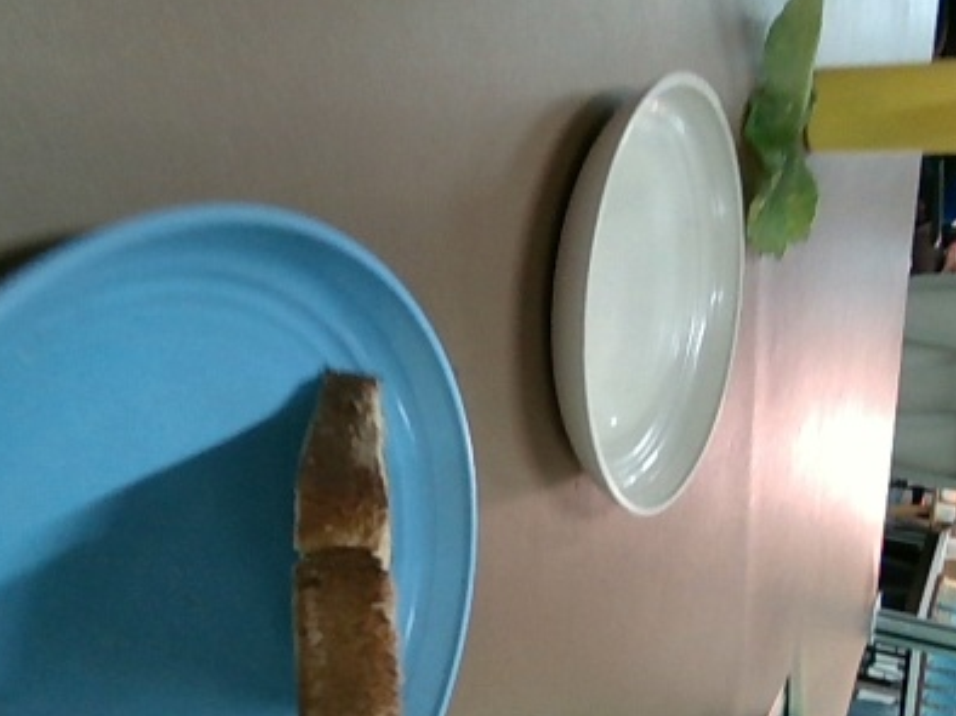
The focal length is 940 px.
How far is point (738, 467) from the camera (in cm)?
66.0
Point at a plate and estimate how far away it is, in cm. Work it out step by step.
Position in the image: (649, 273)
Endpoints: (627, 507), (668, 77)
Apparent span = sqrt((668 - 627)^2 + (507 - 77)^2) = 432 px
Real span ≈ 19.1 cm
Distance = focal length * real span / apparent span = 940 * 19.1 / 432 = 41.6 cm
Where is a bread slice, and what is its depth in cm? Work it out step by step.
Position in the image: (345, 603)
Endpoints: (299, 683), (398, 680)
Apparent span = sqrt((398 - 299)^2 + (683 - 680)^2) = 99 px
Real span ≈ 1.6 cm
Distance = focal length * real span / apparent span = 940 * 1.6 / 99 = 15.2 cm
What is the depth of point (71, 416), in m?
0.191
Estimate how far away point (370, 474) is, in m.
0.177
